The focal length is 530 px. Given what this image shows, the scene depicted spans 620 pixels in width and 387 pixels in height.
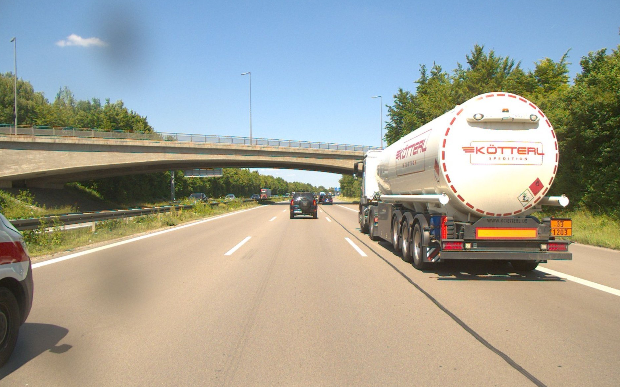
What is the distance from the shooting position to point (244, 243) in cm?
1706

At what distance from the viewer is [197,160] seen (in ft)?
234

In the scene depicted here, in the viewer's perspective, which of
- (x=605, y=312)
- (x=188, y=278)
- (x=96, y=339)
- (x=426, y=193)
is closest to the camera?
(x=96, y=339)

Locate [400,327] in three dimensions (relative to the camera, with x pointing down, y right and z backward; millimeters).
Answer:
(1504, 1063, -6282)

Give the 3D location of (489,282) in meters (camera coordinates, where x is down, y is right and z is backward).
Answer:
(1.53, 3.23, -9.56)

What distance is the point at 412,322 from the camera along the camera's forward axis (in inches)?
258

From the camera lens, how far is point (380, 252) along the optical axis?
14.7 meters

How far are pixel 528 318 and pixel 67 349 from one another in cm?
543

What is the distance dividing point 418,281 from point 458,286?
0.77 meters

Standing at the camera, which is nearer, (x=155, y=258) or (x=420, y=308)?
(x=420, y=308)

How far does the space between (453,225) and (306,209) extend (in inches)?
918

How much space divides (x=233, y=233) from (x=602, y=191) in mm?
16939

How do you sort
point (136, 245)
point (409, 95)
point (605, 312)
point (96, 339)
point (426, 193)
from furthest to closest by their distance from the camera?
point (409, 95) → point (136, 245) → point (426, 193) → point (605, 312) → point (96, 339)

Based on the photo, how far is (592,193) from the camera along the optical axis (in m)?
25.3

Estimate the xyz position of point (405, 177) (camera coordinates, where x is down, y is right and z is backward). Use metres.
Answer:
(-0.37, 2.38, -13.29)

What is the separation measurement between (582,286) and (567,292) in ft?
2.31

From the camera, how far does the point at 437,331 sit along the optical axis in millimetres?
6134

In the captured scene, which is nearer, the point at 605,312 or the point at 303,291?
the point at 605,312

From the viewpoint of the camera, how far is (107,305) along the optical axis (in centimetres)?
745

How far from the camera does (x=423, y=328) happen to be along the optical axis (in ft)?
20.5

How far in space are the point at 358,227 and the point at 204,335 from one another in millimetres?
20118

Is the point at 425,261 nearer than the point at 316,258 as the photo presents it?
Yes

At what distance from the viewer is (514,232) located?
8.62 m
